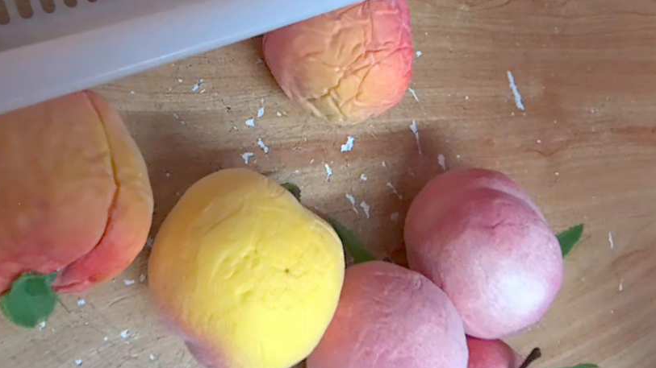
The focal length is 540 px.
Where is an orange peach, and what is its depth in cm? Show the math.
Location: (343, 58)
Edge pixels: (281, 87), (412, 44)
Size in pixels = √((412 − 281)² + (87 − 44)²) = 138 px
Actual size ≈ 6.4 cm
Depth = focal length × actual size / size in pixels = 540 × 6.4 / 138 = 25.0 cm
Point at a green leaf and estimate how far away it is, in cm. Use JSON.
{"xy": [31, 299], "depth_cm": 18.9}
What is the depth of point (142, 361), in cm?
23.9
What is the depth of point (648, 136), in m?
0.467
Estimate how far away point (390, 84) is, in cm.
25.0
